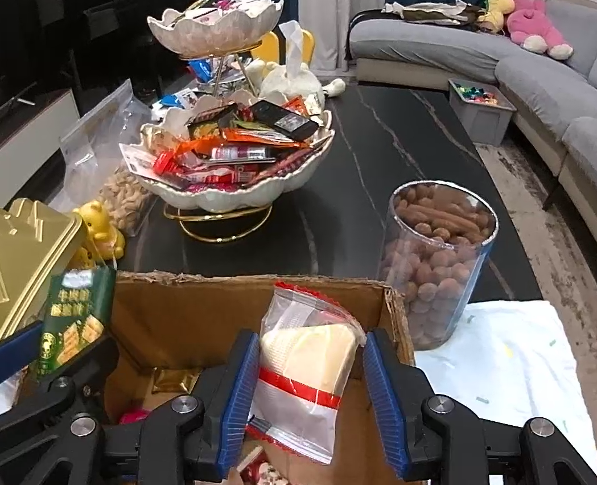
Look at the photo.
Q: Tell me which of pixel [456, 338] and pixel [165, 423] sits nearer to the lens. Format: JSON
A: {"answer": "pixel [165, 423]"}
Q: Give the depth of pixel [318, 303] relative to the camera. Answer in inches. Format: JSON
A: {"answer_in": 5.2}
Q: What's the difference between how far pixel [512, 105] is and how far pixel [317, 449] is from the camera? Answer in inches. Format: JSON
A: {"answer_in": 46.1}
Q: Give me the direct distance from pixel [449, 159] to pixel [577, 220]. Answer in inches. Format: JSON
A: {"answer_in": 36.0}
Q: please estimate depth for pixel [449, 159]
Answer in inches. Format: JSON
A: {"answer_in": 23.5}
